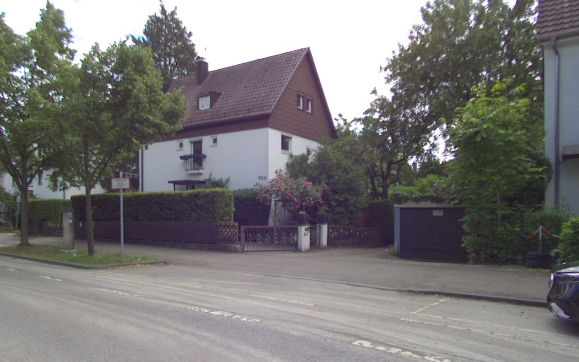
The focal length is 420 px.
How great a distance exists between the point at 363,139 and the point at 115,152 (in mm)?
17608

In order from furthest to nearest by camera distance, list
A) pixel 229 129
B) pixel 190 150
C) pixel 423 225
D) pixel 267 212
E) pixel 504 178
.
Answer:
pixel 190 150, pixel 229 129, pixel 267 212, pixel 423 225, pixel 504 178

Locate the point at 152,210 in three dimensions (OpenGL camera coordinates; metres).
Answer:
(-5.93, -1.24, -17.91)

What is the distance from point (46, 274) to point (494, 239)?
488 inches

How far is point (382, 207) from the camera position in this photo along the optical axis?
2556 cm

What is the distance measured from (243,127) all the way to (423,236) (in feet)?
35.8

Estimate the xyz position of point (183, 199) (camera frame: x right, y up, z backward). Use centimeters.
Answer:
(-428, -73, -1675)

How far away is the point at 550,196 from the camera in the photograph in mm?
14042

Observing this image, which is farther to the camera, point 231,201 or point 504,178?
point 231,201

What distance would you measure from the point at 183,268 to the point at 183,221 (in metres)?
4.92

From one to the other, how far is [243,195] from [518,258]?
37.8ft

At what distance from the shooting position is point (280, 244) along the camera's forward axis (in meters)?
19.5

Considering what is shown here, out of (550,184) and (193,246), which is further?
(193,246)

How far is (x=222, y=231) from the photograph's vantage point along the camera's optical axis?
50.3ft

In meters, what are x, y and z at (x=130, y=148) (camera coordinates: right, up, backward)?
(-5.53, 1.12, -14.38)

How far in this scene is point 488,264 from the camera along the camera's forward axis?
38.4 ft

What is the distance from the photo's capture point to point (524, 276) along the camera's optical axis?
9.28 metres

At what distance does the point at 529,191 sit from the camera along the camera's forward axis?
14005 millimetres

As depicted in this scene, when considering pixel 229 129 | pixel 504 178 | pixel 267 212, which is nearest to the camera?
pixel 504 178

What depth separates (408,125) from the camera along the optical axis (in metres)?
30.4

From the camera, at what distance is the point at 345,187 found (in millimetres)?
21245

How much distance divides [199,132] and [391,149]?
1404cm

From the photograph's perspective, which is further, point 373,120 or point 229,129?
point 373,120
